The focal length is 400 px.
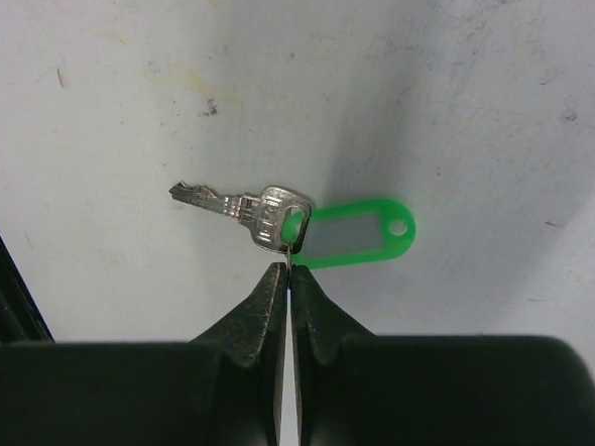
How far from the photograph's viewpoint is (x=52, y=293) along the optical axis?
0.215 meters

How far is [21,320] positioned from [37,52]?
0.189 meters

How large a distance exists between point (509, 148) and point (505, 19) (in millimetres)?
36

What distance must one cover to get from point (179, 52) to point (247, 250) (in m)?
0.079

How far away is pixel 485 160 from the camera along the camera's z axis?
117mm

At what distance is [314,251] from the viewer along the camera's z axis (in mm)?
152

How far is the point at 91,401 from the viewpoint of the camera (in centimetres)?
3.0

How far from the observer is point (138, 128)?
13.2 centimetres

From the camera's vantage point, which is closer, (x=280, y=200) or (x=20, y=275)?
(x=280, y=200)

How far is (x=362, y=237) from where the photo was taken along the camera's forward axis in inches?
5.62

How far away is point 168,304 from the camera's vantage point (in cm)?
20.0

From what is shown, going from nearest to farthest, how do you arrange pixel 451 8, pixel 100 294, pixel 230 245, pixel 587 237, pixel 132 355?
pixel 132 355 < pixel 451 8 < pixel 587 237 < pixel 230 245 < pixel 100 294

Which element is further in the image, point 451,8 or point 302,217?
point 302,217

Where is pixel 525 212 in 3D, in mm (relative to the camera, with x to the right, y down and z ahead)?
(73, -3, 126)

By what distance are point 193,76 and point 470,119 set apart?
8.0cm

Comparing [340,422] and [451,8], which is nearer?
[340,422]

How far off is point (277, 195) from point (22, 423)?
112mm

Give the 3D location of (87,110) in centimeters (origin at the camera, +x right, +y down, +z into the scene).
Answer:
(-7.0, -3.8, 13.1)

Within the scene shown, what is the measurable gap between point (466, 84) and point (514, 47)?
0.013m

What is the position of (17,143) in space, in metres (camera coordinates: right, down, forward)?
(-0.105, -0.030, 0.146)

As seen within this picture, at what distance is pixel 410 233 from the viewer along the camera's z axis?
0.138 metres

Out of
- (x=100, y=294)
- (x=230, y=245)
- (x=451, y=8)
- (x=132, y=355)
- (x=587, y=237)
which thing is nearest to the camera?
(x=132, y=355)

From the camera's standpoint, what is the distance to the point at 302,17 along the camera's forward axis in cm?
10.0
